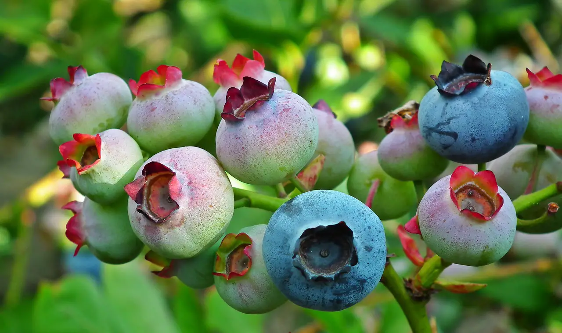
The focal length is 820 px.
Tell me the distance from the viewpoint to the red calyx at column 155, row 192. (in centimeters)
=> roughly 10.9 centimeters
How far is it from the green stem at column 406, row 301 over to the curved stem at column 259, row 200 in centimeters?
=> roughly 2.7 centimeters
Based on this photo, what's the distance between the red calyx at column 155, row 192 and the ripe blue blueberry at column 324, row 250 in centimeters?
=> roughly 2.4 centimeters
